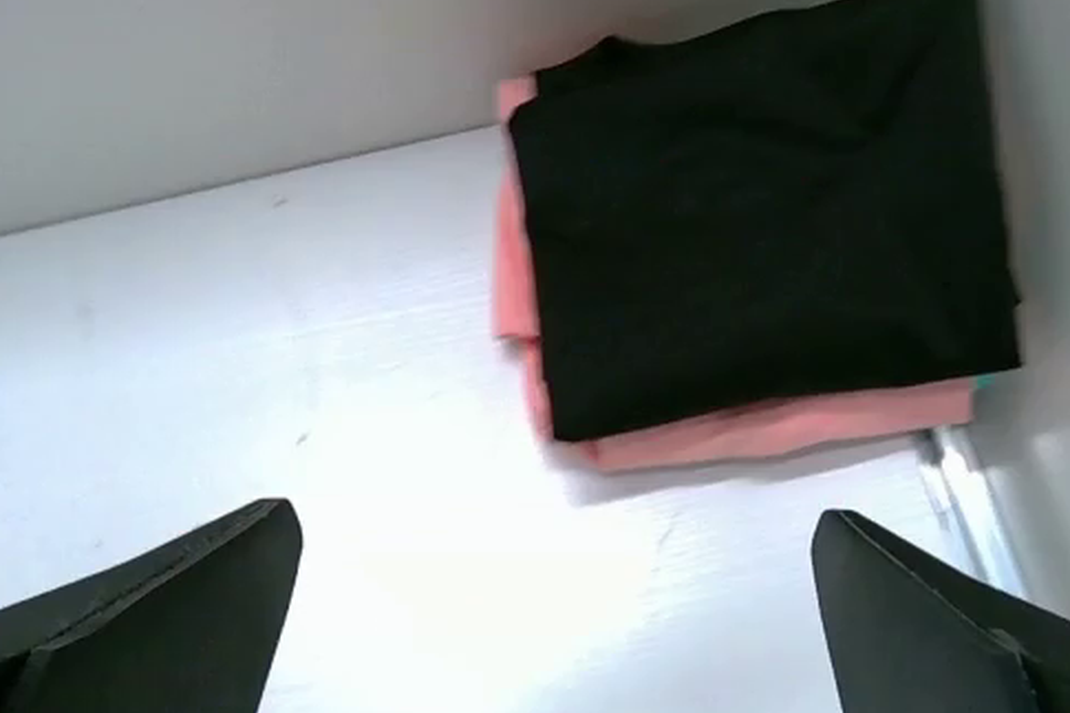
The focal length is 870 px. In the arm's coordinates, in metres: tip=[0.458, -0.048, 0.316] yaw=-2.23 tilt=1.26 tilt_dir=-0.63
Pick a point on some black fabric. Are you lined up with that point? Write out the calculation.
Black fabric: pixel (768, 219)
Where the gripper would land if lowered straight down: (619, 688)
Gap right in the image ≈ 0.071 m
Gap up in the image ≈ 0.191 m
Image right, in the arm's axes = (cos(yaw), sin(yaw)) = (cos(-2.23), sin(-2.23)) = (-0.612, -0.790)
Image up, in the arm's axes = (-sin(yaw), cos(yaw)) = (0.790, -0.612)
Move = gap right · image right + gap up · image up = 0.071 · (-0.612, -0.790) + 0.191 · (0.790, -0.612) = (0.107, -0.173) m
Goal = tip + move = (0.458, -0.048) + (0.107, -0.173) = (0.565, -0.221) m
Distance to move = √(0.107² + (-0.173)²) = 0.203 m
Lined up (within 0.02 m)? 0.203 ≥ 0.02, so no
